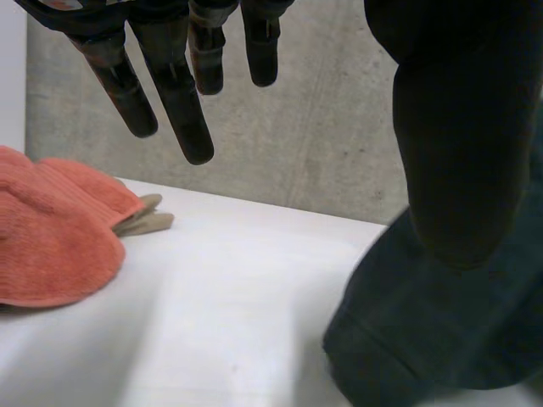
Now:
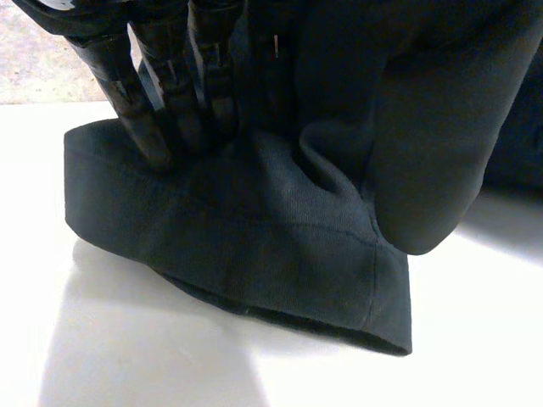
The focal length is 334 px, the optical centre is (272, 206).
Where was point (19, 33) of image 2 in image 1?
[242, 150]
